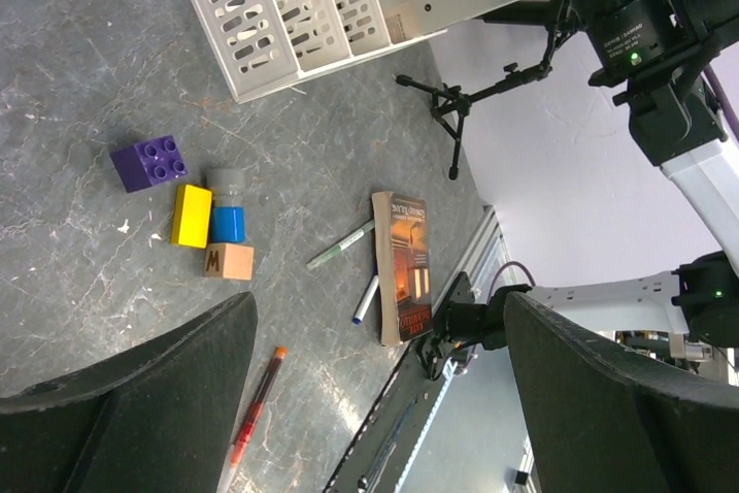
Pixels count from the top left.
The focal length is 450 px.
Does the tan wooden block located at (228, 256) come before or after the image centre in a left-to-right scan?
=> before
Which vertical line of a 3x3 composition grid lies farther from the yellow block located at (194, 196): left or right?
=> right
